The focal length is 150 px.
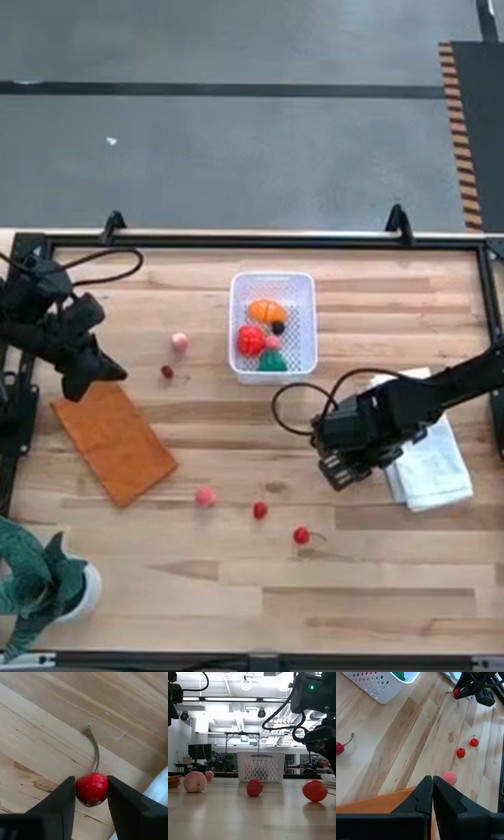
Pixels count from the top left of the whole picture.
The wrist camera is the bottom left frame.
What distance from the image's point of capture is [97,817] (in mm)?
128

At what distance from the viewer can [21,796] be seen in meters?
0.12

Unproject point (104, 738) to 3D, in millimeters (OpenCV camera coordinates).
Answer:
(13, -11, 100)

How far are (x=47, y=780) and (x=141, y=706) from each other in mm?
82

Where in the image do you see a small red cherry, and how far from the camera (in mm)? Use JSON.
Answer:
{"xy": [91, 788], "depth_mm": 93}

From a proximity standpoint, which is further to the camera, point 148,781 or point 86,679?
point 148,781

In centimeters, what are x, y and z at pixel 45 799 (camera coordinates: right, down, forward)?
(-1.8, 2.0, 7.0)

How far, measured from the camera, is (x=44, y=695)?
9.1 centimetres

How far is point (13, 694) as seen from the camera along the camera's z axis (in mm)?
91

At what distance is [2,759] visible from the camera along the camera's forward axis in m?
0.11

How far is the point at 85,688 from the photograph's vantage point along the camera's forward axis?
3.46 inches

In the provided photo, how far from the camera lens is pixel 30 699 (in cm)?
9.2

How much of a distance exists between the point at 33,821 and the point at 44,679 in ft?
0.26

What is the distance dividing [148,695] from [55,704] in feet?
0.18

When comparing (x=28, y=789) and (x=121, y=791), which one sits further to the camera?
(x=28, y=789)

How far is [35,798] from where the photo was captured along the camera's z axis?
0.405 ft

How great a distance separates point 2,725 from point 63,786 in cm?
5.9
